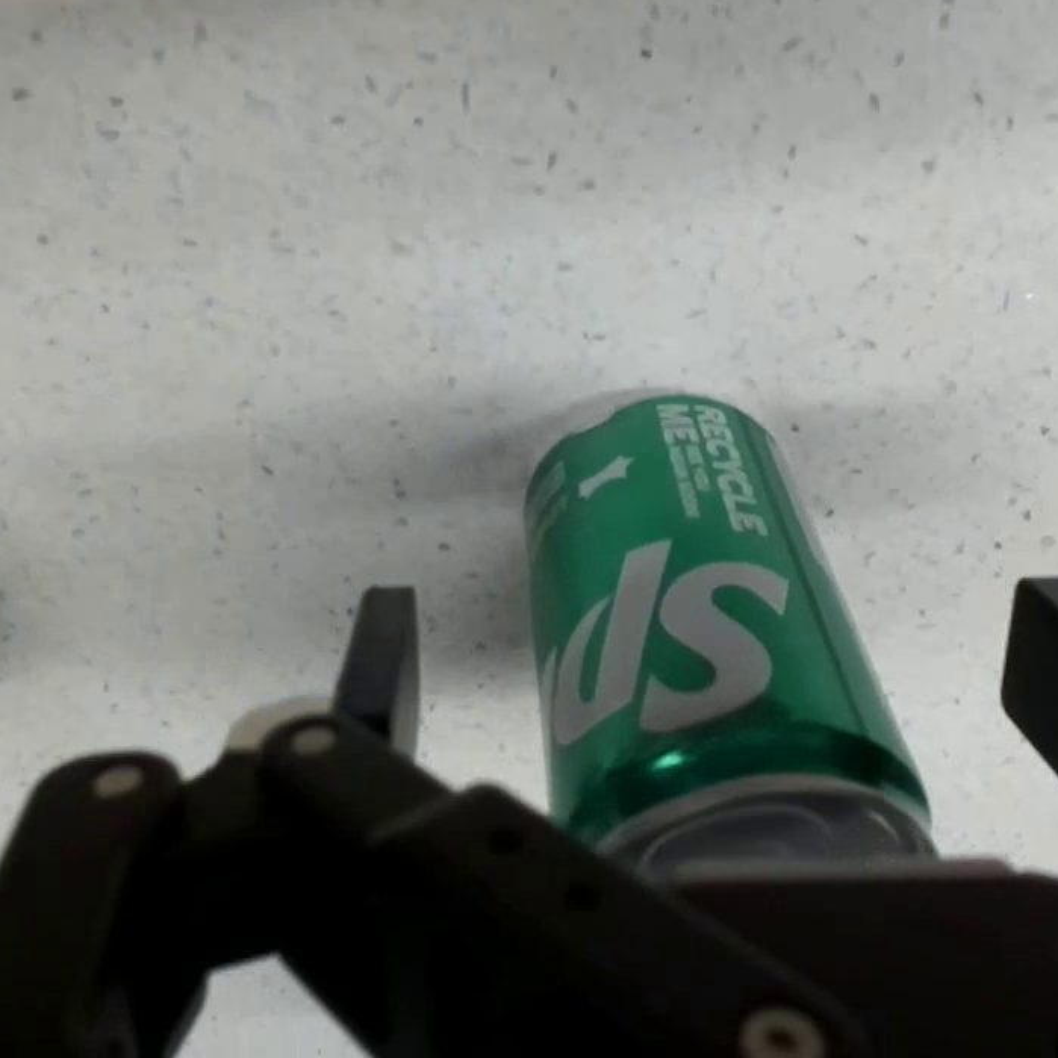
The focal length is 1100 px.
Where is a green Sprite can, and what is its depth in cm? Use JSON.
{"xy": [721, 737], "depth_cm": 15.4}
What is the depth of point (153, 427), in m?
0.234
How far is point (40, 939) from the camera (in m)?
0.085
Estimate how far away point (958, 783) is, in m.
0.304
